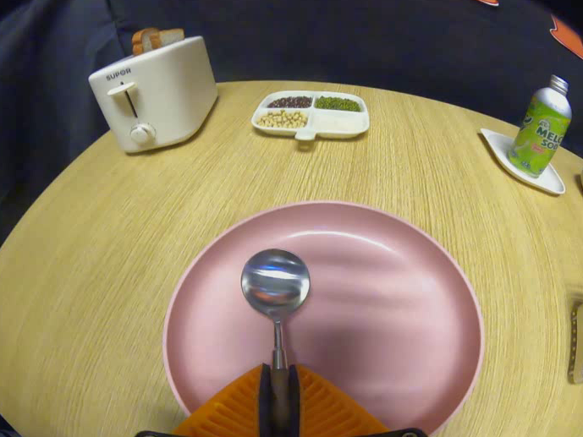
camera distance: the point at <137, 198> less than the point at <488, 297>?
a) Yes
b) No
b
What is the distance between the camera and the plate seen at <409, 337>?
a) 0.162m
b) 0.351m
a
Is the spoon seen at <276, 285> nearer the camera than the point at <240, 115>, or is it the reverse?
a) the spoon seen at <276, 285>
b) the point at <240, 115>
a
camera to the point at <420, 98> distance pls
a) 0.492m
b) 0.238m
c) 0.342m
a
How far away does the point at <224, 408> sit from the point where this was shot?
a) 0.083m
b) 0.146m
a
